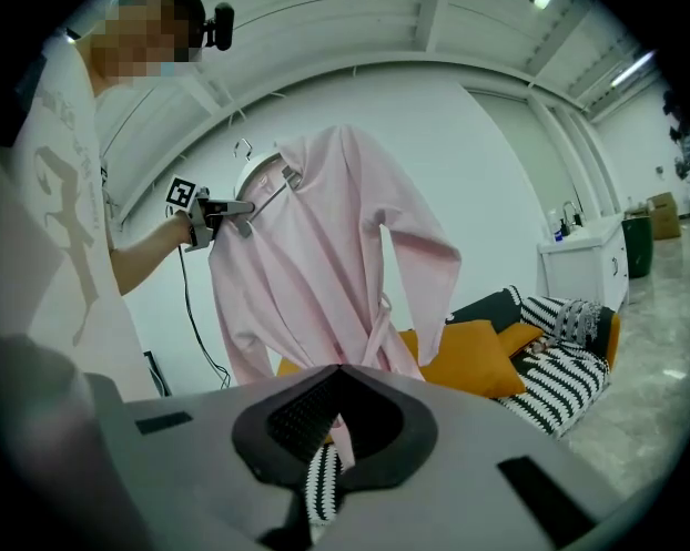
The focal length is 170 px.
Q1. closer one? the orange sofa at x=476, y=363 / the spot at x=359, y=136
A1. The spot at x=359, y=136.

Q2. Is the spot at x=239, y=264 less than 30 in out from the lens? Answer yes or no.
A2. yes

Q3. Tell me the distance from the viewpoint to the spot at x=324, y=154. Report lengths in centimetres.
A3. About 28.1 cm from the camera.

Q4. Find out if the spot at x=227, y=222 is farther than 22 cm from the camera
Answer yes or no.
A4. yes

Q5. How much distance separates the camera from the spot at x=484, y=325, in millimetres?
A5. I'd say 595 mm.

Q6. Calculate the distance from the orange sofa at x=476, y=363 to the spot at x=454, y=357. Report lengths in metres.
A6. About 0.083 m, straight-line.

